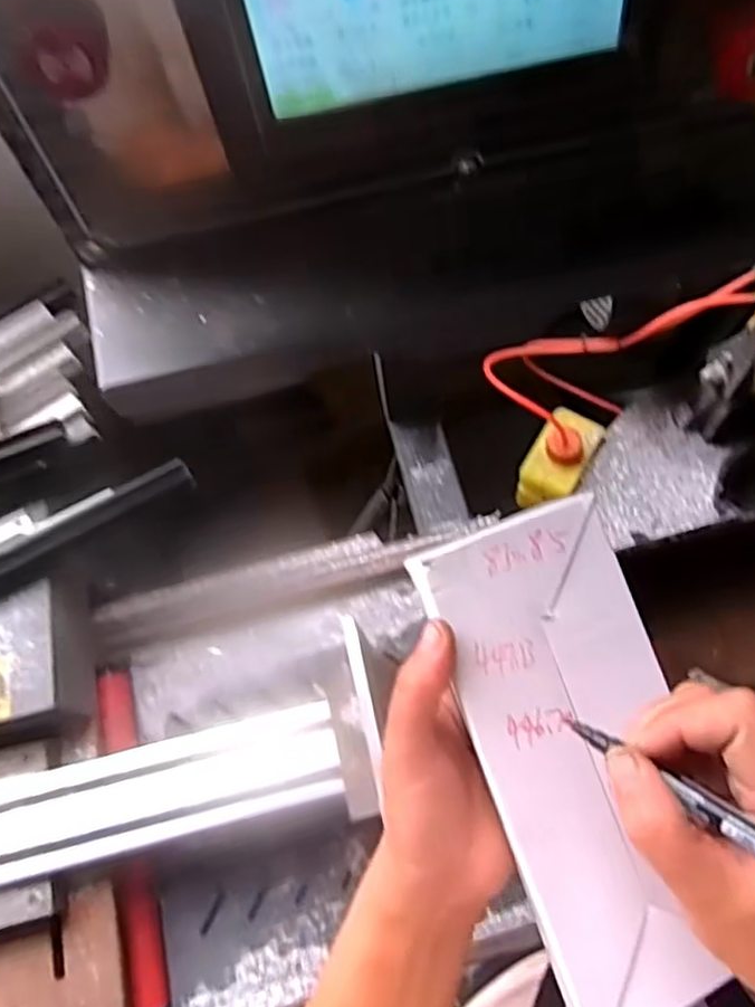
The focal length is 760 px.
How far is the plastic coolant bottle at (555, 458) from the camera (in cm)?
84.1
